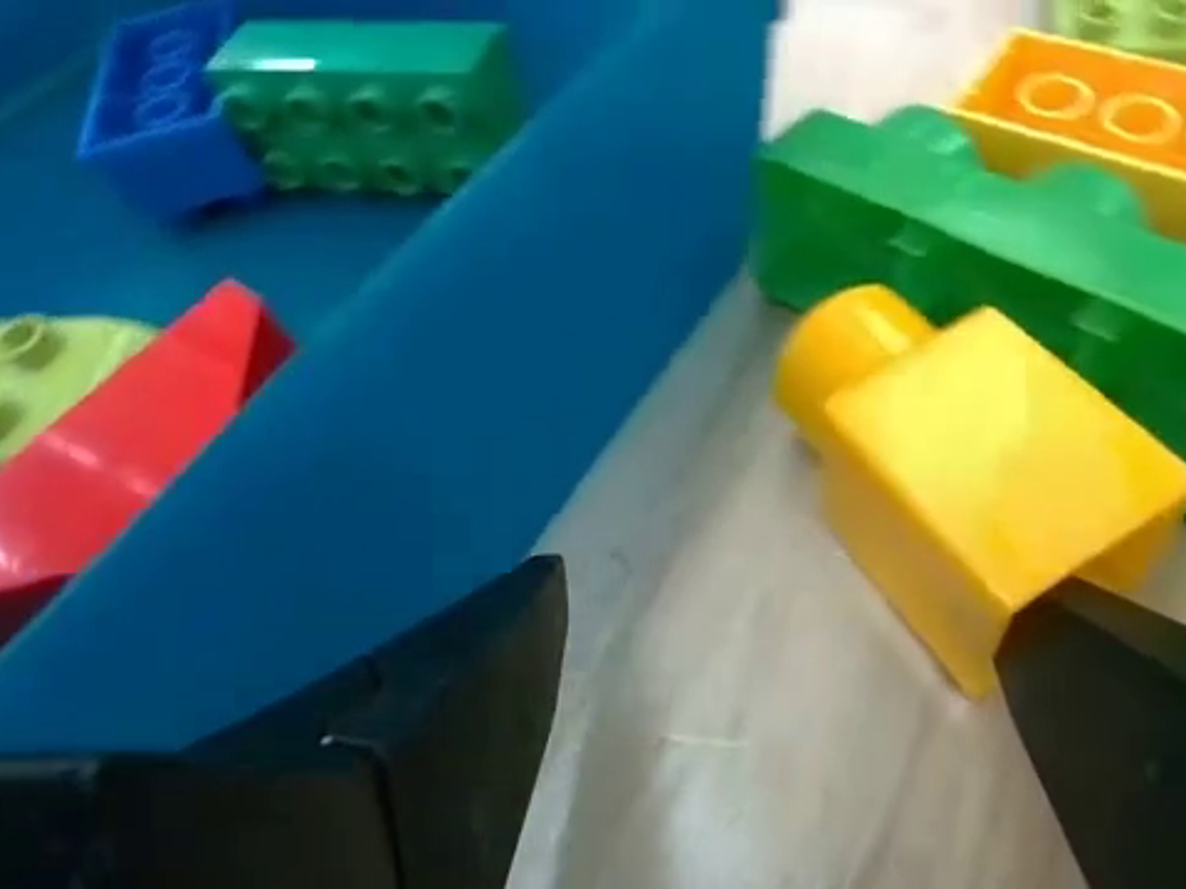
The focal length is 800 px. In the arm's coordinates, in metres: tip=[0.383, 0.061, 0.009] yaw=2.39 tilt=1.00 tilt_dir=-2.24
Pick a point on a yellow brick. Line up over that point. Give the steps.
Yellow brick: at (994, 480)
Where the gripper would land: (794, 641)
Error right in the picture ~ 0.026 m
Error up in the picture ~ 0.007 m
Picture right, in the arm's axes = (cos(yaw), sin(yaw)) = (cos(2.39), sin(2.39)) = (-0.731, 0.683)
Picture up, in the arm's axes = (-sin(yaw), cos(yaw)) = (-0.683, -0.731)
Move = error right * picture right + error up * picture up = 0.026 * (-0.731, 0.683) + 0.007 * (-0.683, -0.731) = (-0.024, 0.013) m
New position = tip + move = (0.383, 0.061) + (-0.024, 0.013) = (0.359, 0.074) m
Distance to move = sqrt((-0.024)**2 + 0.013**2) = 0.027 m
Already lined up (within 0.02 m)? 0.027 >= 0.02, so no
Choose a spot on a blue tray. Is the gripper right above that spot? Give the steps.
Blue tray: at (512, 374)
Where the gripper would land: (794, 641)
Error right in the picture ~ -0.035 m
Error up in the picture ~ 0.024 m
Picture right, in the arm's axes = (cos(yaw), sin(yaw)) = (cos(2.39), sin(2.39)) = (-0.731, 0.683)
Picture up, in the arm's axes = (-sin(yaw), cos(yaw)) = (-0.683, -0.731)
Move = error right * picture right + error up * picture up = -0.035 * (-0.731, 0.683) + 0.024 * (-0.683, -0.731) = (0.009, -0.041) m
New position = tip + move = (0.383, 0.061) + (0.009, -0.041) = (0.392, 0.020) m
Distance to move = sqrt(0.009**2 + (-0.041)**2) = 0.042 m
Lined up (within 0.02 m)? 0.042 >= 0.02, so no
